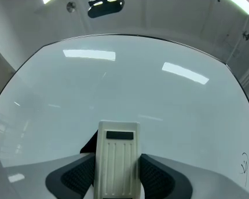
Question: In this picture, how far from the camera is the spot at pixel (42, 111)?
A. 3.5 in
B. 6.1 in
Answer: B. 6.1 in

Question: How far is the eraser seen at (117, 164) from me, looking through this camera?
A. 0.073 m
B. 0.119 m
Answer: A. 0.073 m

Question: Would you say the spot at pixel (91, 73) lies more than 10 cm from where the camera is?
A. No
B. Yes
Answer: B. Yes

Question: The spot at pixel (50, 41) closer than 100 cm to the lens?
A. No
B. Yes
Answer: B. Yes

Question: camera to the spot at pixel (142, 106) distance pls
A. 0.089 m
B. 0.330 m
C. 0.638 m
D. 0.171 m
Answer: D. 0.171 m

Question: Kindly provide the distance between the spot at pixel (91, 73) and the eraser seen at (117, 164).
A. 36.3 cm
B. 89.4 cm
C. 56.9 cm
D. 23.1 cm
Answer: D. 23.1 cm

